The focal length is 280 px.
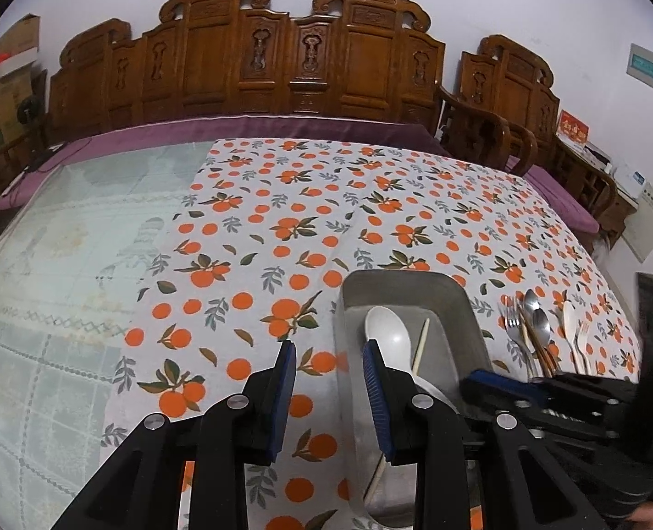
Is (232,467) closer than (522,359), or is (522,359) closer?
(232,467)

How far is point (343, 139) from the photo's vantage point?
907 millimetres

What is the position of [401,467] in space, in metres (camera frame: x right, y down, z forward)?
(0.060, 0.160, 0.176)

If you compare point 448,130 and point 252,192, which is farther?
point 448,130

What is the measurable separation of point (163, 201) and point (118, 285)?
172 mm

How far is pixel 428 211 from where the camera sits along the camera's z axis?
0.433 metres

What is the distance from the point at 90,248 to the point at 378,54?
125.2 centimetres

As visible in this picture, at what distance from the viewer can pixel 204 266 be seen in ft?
1.002

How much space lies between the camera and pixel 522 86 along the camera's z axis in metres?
0.996

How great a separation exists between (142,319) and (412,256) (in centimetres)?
32.7

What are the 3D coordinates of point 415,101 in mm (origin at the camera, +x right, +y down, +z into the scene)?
(397, -751, 1081)

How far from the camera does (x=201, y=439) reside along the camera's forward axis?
2.36 inches

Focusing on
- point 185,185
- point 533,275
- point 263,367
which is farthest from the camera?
point 185,185

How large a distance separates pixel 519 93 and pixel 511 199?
107.9cm

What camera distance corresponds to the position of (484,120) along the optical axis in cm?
74.1

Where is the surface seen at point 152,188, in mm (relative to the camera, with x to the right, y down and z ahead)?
(-307, -140, 418)

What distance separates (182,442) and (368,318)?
195 mm

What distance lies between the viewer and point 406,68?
3.285ft

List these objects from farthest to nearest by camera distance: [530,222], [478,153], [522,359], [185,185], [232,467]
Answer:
[478,153]
[530,222]
[185,185]
[522,359]
[232,467]

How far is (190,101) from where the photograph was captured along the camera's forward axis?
100.4cm

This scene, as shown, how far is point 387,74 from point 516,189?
80.6 cm

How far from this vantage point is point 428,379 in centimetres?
23.4

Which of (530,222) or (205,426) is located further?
(530,222)
